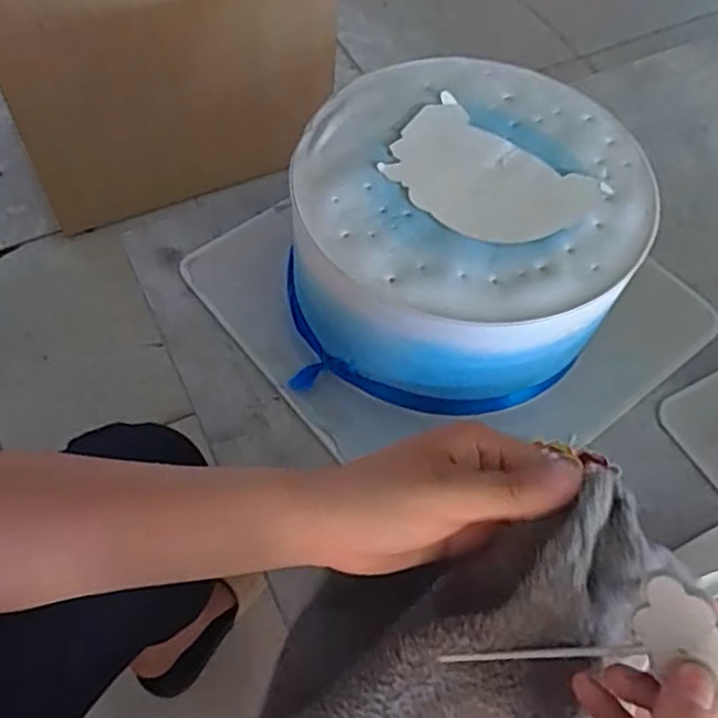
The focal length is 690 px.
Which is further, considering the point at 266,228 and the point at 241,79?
the point at 241,79

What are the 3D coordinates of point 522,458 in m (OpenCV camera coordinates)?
(0.063, 0.039, 0.273)

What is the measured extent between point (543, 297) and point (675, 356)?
0.160m

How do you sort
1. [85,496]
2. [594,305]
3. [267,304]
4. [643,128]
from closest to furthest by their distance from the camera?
[85,496], [594,305], [267,304], [643,128]

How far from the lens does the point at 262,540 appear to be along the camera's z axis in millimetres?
291

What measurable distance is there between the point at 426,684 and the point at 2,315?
92.1cm

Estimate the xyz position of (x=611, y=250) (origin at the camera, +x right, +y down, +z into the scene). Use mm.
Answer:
(132, -57, 381)

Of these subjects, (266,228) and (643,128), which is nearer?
(266,228)

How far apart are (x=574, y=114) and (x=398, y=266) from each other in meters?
0.160

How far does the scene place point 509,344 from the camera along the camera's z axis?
0.369 m

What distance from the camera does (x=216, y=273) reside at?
1.572ft

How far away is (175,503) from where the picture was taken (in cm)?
30.5

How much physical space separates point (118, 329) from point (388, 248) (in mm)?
700

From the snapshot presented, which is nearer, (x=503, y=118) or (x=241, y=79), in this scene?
(x=503, y=118)

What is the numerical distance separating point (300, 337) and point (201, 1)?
638 mm

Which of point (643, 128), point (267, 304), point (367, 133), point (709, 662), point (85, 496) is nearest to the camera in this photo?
point (709, 662)

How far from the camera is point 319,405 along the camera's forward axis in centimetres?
43.0

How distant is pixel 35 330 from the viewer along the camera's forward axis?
0.969 metres

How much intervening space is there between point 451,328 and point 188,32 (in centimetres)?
74.6

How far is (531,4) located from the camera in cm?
162.0

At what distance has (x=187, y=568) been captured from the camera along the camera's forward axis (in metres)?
0.313

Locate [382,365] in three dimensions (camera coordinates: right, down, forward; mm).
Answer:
(13, 4, 403)

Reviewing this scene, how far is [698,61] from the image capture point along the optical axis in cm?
62.8
